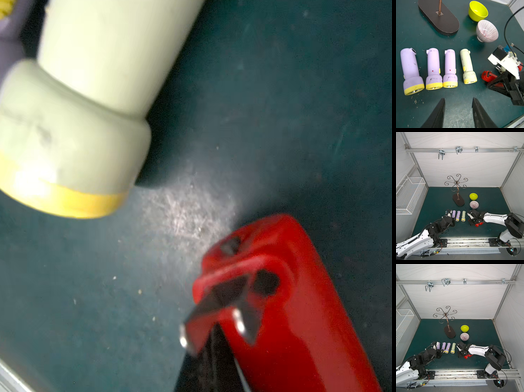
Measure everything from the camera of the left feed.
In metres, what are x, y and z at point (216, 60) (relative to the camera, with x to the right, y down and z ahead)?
(0.008, -0.047, 0.088)

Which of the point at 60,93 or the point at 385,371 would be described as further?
the point at 385,371

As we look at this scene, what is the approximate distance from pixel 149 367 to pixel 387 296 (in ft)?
0.378

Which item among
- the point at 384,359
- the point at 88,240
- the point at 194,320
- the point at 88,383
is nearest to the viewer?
the point at 194,320

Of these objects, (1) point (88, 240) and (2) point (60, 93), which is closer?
(2) point (60, 93)

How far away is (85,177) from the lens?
71mm

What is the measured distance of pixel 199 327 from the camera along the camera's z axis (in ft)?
0.197

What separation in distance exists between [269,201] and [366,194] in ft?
0.104

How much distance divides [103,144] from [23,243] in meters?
0.115

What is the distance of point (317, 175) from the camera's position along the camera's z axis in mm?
83

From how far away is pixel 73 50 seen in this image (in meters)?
0.063

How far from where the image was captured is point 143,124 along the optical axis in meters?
0.079

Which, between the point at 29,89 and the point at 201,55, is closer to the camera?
the point at 29,89

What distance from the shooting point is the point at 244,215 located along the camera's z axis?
9.5cm

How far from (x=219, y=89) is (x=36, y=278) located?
0.146m

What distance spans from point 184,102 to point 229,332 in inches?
3.03

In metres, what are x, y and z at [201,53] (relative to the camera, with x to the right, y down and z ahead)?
(0.002, -0.050, 0.090)

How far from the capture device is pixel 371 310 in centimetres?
8.4

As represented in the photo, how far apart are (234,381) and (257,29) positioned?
0.336 feet

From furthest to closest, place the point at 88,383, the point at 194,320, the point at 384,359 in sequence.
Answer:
the point at 88,383 → the point at 384,359 → the point at 194,320

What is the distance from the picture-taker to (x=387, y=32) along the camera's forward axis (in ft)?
0.227

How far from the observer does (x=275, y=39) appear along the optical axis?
80 mm

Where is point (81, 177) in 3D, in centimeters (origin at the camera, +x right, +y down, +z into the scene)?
(-3.3, -0.5, 7.0)
